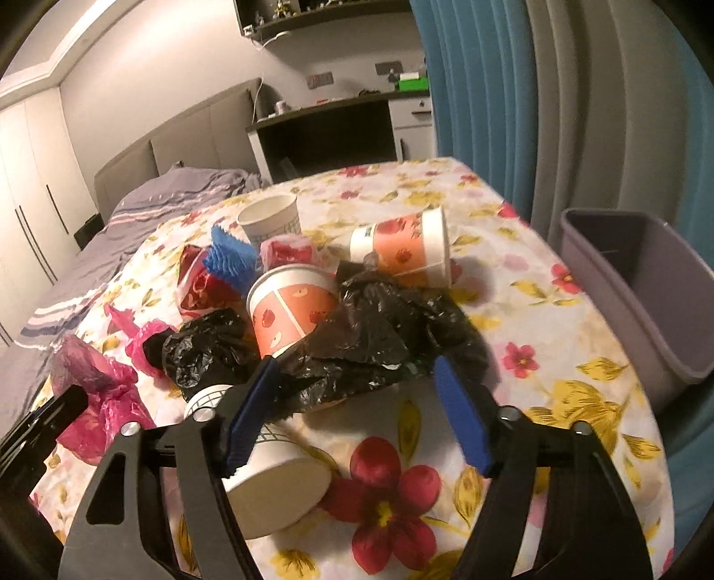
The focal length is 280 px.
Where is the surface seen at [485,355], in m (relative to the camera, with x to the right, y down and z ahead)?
(0.086, 0.042, 0.164)

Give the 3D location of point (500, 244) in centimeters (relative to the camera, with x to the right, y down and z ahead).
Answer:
(16.3, -5.3, 27.5)

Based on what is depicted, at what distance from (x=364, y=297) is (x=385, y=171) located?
446 millimetres

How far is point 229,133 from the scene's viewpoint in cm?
138.2

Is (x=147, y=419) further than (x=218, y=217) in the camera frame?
No

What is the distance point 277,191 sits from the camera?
1.871 feet

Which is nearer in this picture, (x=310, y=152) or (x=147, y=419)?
(x=147, y=419)

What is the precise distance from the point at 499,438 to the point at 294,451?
86 millimetres

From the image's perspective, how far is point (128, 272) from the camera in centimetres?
45.4

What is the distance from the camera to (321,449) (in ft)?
0.50

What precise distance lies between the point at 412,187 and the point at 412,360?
15.00 inches

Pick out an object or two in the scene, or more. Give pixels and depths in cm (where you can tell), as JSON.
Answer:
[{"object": "orange fruit-print cup", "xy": [290, 308], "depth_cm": 16.6}, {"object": "crumpled black plastic bag", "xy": [379, 335], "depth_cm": 13.1}, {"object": "checked white cup", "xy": [268, 482], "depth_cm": 9.2}, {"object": "grey bin", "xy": [638, 286]}, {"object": "red foil wrapper", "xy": [201, 281], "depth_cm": 20.9}]

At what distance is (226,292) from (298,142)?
1.55m

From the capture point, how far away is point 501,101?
18.74 inches

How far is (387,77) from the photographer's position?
1.40m

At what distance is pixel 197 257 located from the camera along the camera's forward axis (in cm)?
21.7

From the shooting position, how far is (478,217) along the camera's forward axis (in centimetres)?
32.5

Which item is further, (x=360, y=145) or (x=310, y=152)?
(x=310, y=152)
